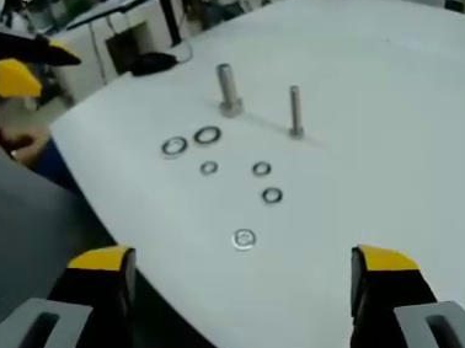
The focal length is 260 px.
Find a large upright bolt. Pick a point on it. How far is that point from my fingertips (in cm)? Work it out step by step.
Where the fingertips would meet: pixel (241, 254), depth ≈ 12.5 cm
Large upright bolt: pixel (226, 90), depth ≈ 33.2 cm
Forward = object depth − fingertip depth = 33.2 − 12.5 = 20.7 cm
Right of the fingertips ≈ -1.2 cm
Down from the fingertips ≈ -12.0 cm
Straight-line distance = √(forward² + right² + down²) = √(20.7² + (-1.2)² + (-12.0)²) = 24.0 cm
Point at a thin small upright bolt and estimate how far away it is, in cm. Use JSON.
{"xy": [295, 111], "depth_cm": 27.5}
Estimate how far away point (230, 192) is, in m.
0.249
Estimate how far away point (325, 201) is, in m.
0.218
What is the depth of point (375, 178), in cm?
22.2
